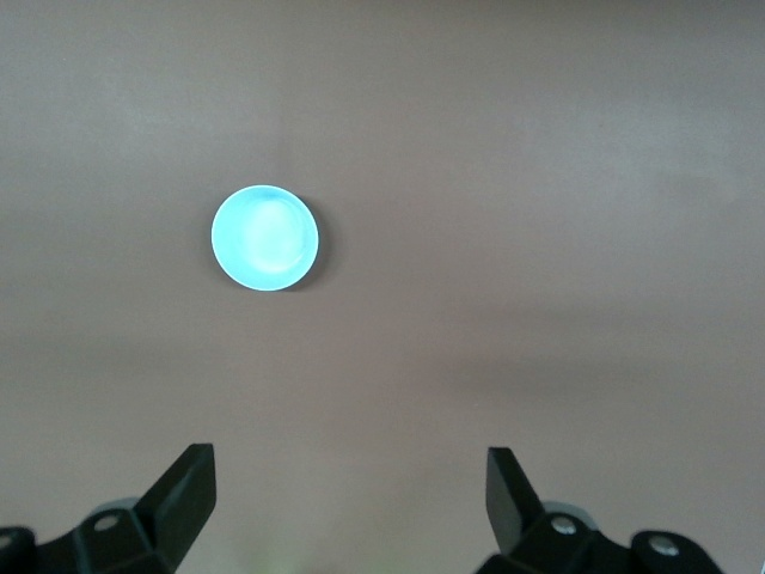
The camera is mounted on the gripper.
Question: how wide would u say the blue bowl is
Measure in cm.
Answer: Roughly 12.1 cm

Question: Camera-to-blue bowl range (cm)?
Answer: Roughly 56.2 cm

